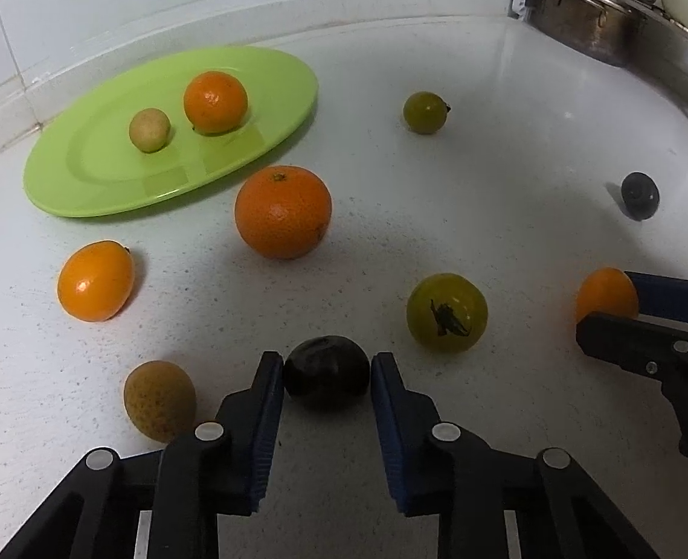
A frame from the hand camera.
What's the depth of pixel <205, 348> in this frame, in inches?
Approx. 5.3 in
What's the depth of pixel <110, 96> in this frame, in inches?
Approx. 9.5 in
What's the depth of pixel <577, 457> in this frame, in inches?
Approx. 4.3 in
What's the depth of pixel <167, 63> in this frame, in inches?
Approx. 10.5 in
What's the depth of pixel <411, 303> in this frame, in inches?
Approx. 5.1 in
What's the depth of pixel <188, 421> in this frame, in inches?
Approx. 4.2 in
